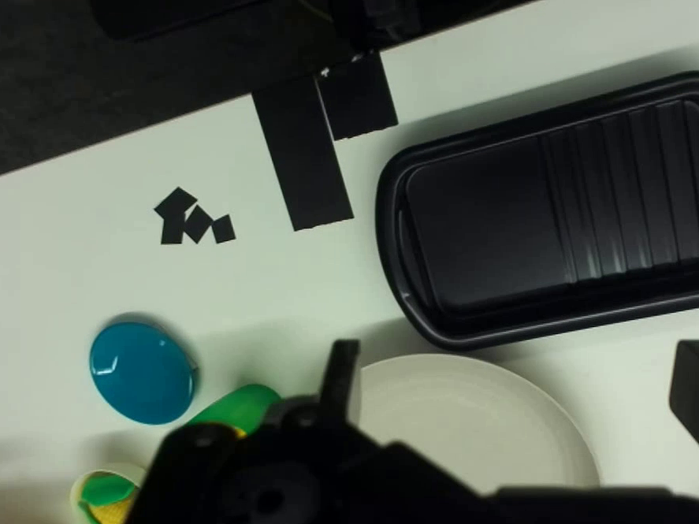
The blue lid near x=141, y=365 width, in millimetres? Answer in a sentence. A grasp on the blue lid near x=141, y=365 requires a jaw opening of about 98 mm.
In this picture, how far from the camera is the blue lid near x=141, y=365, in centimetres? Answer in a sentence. The camera is separated from the blue lid near x=141, y=365 by 50.2 cm.
